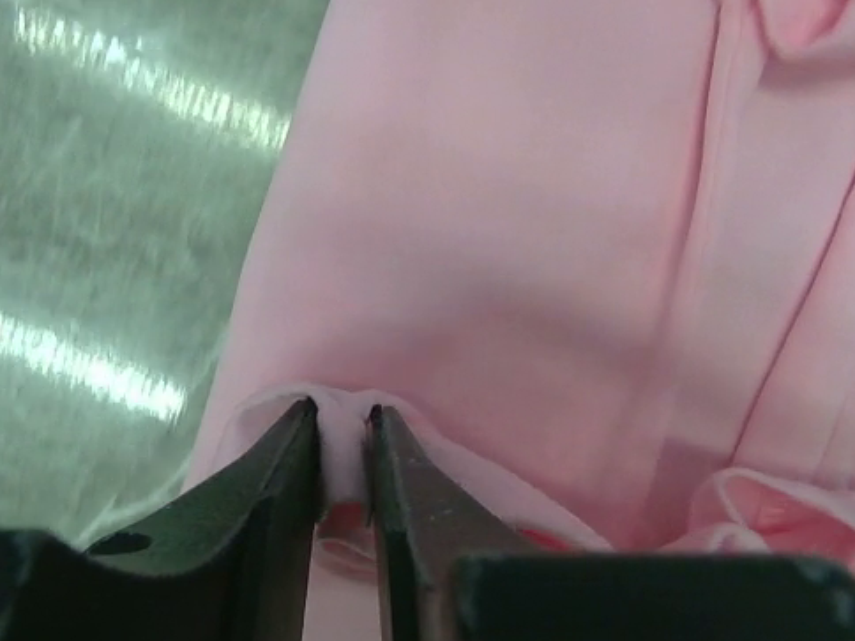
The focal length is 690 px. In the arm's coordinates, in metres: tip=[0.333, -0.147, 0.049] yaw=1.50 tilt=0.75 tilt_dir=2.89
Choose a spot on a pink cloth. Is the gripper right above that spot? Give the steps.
Pink cloth: pixel (605, 203)
Spot straight below the gripper: (344, 418)
Offset right in the picture ≈ 0.072 m
Offset up in the picture ≈ 0.048 m
Picture right, in the arm's axes = (cos(yaw), sin(yaw)) = (cos(1.50), sin(1.50)) = (0.071, 0.997)
Picture up, in the arm's axes = (-sin(yaw), cos(yaw)) = (-0.997, 0.071)
Move = offset right * picture right + offset up * picture up = 0.072 * (0.071, 0.997) + 0.048 * (-0.997, 0.071) = (-0.043, 0.075) m
Target = tip + move = (0.333, -0.147) + (-0.043, 0.075) = (0.290, -0.072) m
Length of the move = sqrt((-0.043)^2 + 0.075^2) = 0.086 m
Lined up (within 0.02 m)? 0.086 >= 0.02, so no
